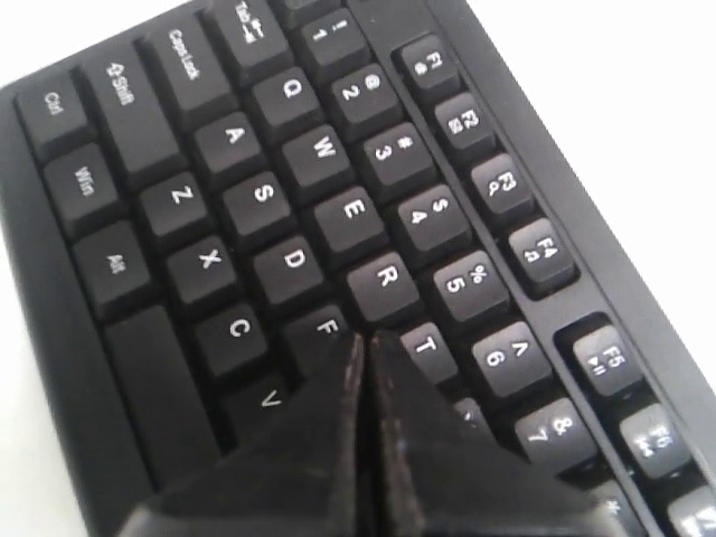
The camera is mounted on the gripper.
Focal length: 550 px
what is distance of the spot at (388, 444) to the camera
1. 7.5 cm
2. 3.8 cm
1
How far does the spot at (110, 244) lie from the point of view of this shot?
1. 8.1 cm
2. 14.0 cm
2
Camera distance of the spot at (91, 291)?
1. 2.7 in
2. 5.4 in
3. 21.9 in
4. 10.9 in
2
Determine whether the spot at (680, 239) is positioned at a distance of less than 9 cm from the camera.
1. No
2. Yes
1
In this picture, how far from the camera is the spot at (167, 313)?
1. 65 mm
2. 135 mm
2
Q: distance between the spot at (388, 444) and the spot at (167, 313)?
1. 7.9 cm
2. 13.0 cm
1
